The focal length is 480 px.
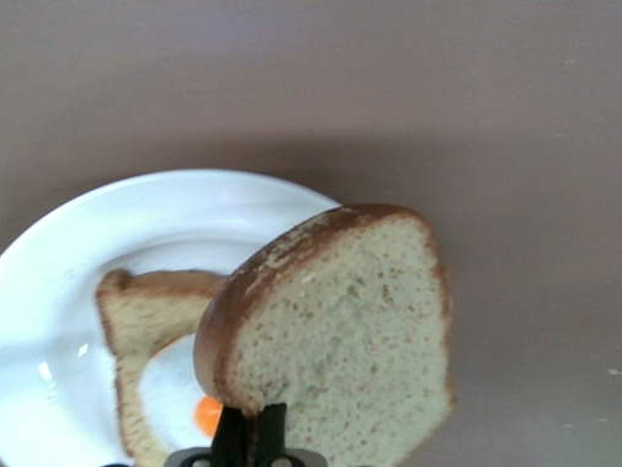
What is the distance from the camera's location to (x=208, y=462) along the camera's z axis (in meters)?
0.115

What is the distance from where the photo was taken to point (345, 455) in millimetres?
177

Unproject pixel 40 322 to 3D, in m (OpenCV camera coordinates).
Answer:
(-0.131, 0.043, 0.220)

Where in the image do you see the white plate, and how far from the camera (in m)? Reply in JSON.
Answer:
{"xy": [25, 328], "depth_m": 0.219}

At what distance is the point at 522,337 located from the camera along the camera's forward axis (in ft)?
0.971

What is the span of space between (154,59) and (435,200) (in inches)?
5.95

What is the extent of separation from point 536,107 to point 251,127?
0.460 feet

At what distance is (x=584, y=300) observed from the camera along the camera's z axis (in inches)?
11.53

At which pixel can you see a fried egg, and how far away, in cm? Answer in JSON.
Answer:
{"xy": [171, 392], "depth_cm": 23.8}

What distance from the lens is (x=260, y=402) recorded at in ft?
0.486

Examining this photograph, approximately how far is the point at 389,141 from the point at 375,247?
9.2 cm

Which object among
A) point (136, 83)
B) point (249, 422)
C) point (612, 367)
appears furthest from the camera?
point (612, 367)

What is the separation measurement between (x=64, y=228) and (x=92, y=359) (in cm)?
8.4

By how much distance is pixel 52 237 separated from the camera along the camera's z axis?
0.658 feet

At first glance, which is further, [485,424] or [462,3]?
[485,424]

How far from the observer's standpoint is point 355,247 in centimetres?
15.5

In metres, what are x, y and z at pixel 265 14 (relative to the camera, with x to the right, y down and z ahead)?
(-0.020, -0.093, 0.206)

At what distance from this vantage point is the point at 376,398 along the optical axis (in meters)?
0.180

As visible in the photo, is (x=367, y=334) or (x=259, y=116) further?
(x=259, y=116)
